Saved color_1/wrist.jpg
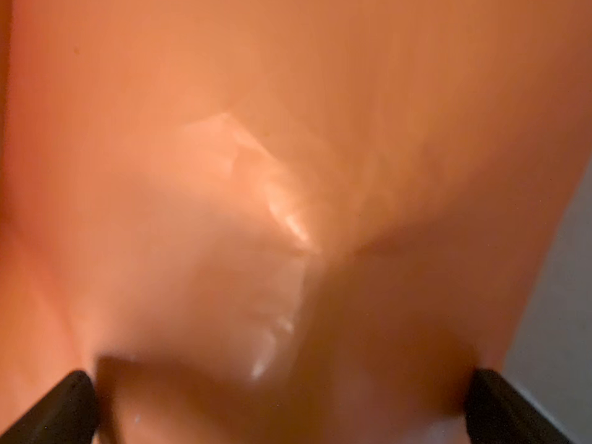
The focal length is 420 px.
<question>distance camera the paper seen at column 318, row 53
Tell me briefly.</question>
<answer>Its depth is about 6.1 centimetres.</answer>
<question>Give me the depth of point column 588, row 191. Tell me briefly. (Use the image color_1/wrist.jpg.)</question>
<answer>9.8 centimetres.</answer>
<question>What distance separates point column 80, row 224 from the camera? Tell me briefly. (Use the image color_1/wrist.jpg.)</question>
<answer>Roughly 9.4 centimetres.</answer>
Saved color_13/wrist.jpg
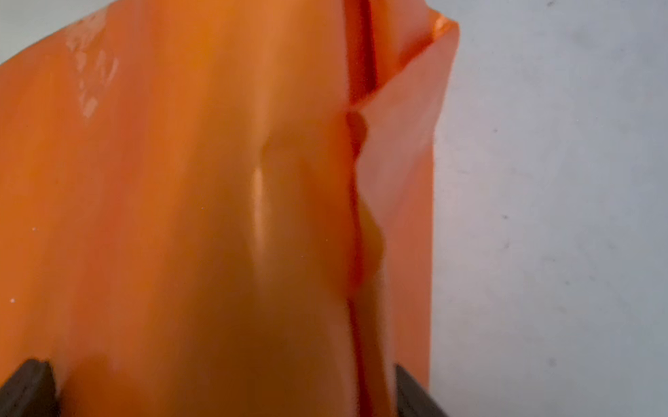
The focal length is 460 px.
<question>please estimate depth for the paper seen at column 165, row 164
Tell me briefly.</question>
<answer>7.7 centimetres.</answer>
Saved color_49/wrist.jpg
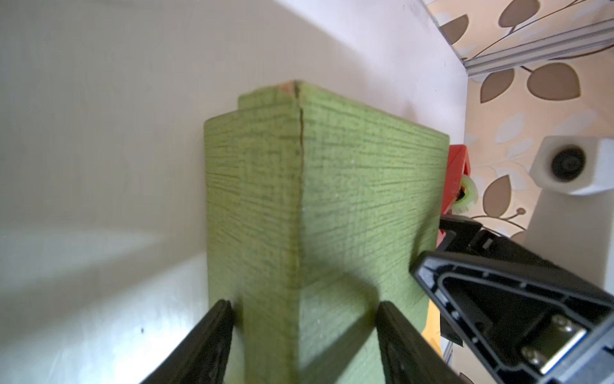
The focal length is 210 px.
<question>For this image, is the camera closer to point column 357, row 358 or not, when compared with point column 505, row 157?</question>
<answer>yep</answer>
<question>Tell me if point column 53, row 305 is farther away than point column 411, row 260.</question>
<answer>nope</answer>
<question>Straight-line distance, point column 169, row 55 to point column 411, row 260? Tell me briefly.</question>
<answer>16.6 centimetres or so.</answer>
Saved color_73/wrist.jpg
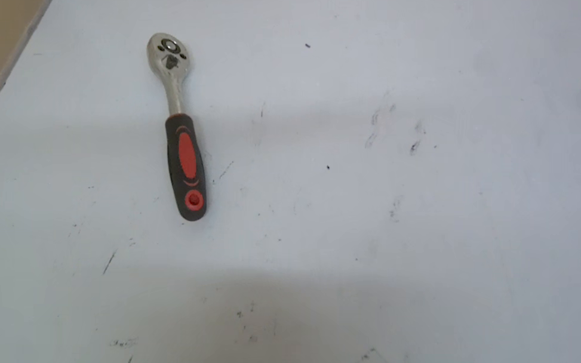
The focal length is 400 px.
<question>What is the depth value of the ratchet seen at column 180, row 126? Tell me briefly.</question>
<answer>That's 24.0 centimetres.</answer>
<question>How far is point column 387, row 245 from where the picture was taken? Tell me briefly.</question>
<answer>That's 20.6 centimetres.</answer>
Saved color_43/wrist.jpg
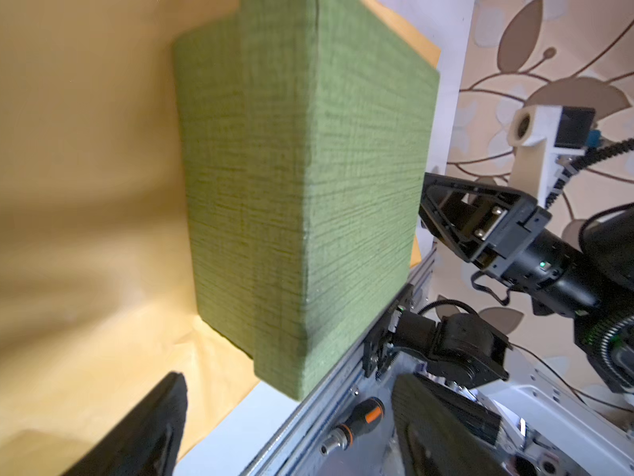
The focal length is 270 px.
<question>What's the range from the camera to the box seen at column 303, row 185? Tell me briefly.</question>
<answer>8.0 centimetres from the camera.</answer>
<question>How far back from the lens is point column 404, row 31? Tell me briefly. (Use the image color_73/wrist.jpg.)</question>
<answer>28.7 centimetres from the camera.</answer>
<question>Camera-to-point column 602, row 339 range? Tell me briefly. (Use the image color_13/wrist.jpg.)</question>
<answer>Around 12.6 centimetres.</answer>
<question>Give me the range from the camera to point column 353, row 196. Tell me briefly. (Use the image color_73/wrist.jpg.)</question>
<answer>22.3 centimetres, roughly.</answer>
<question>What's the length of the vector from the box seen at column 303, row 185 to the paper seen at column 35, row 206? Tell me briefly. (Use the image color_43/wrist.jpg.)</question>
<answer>~9.0 centimetres</answer>
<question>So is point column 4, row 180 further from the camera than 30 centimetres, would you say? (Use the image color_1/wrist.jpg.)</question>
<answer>nope</answer>
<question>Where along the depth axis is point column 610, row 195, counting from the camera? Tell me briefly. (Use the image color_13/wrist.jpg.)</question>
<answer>Estimated at 13.0 centimetres.</answer>
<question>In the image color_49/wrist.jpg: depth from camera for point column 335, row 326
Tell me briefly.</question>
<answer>8.2 centimetres, roughly.</answer>
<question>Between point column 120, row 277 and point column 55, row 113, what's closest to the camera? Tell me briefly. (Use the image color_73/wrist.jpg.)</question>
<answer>The nearer one is point column 120, row 277.</answer>
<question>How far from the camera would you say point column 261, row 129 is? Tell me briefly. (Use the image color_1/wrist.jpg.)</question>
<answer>Around 6.6 centimetres.</answer>
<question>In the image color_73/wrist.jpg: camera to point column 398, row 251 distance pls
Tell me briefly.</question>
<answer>That's 20.3 centimetres.</answer>
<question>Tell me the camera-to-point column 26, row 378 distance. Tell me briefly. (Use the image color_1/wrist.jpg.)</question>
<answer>Roughly 12.4 centimetres.</answer>
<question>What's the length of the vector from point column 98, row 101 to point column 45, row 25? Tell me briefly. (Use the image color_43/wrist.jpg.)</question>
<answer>They're about 2.2 centimetres apart.</answer>
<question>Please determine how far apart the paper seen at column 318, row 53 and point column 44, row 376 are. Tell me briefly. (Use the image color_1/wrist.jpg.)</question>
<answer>It's about 11.0 centimetres.</answer>
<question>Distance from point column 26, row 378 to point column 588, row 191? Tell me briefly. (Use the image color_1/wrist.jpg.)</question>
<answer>I'd say 15.6 centimetres.</answer>
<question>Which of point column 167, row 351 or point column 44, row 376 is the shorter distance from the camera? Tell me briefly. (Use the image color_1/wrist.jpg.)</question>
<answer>That would be point column 167, row 351.</answer>
